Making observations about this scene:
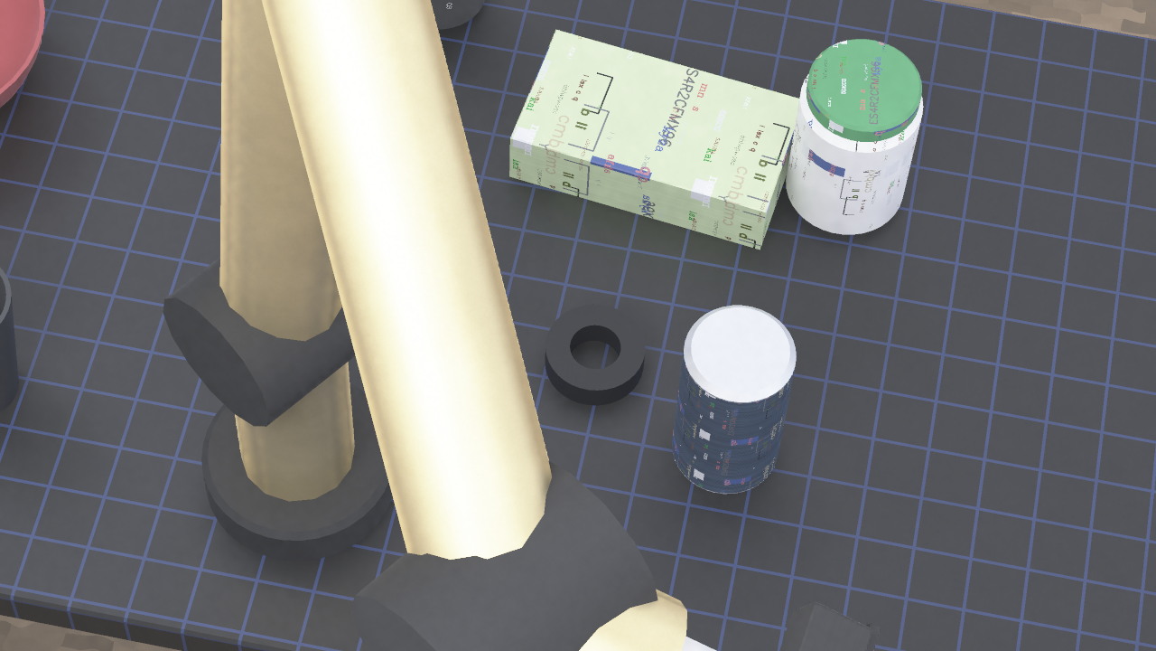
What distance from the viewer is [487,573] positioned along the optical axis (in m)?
1.132

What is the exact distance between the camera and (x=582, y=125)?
1786 millimetres

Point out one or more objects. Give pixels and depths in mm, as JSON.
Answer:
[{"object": "jar", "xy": [854, 136], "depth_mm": 1708}]

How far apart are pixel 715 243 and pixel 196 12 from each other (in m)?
0.393

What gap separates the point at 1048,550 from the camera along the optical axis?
1688 millimetres

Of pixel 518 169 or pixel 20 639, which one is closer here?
pixel 518 169

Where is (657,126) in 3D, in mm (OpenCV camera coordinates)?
(51, -129, 1787)

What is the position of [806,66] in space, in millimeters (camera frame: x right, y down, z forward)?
(155, -175, 1872)

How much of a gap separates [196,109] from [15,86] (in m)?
0.124

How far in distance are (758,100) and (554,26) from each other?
0.547 ft

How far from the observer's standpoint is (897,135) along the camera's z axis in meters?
1.718

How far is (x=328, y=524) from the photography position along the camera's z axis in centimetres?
164.2

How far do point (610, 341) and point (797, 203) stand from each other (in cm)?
15.9

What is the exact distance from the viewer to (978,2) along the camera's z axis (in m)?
2.717

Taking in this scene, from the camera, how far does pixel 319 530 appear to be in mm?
1641

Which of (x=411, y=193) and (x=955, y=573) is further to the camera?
(x=955, y=573)

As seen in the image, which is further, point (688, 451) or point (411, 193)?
point (688, 451)

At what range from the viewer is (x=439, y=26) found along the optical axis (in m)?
1.868
